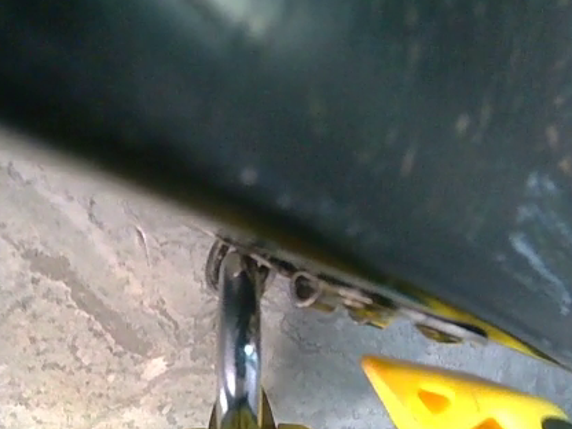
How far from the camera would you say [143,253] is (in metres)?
0.122

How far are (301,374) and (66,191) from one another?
10.9 centimetres

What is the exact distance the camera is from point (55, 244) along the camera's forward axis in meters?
0.106

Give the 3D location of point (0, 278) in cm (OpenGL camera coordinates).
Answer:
(-5.5, -1.2, -9.9)

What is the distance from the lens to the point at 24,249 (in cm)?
10.1

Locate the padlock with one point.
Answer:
(241,327)

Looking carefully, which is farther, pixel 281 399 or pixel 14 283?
pixel 281 399

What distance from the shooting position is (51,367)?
11.1cm

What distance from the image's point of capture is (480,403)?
0.116 m

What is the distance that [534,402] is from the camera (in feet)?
0.385

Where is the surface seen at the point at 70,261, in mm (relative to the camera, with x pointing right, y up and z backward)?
(-45, -10, -109)

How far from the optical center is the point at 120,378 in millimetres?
126

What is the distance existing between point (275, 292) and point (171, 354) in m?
0.039

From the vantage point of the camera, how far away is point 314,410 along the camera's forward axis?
19.5 centimetres

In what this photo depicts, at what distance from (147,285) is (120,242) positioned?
0.046 feet

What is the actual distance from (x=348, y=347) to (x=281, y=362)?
37 mm

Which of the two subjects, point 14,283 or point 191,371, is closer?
point 14,283

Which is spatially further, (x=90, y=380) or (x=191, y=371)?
(x=191, y=371)
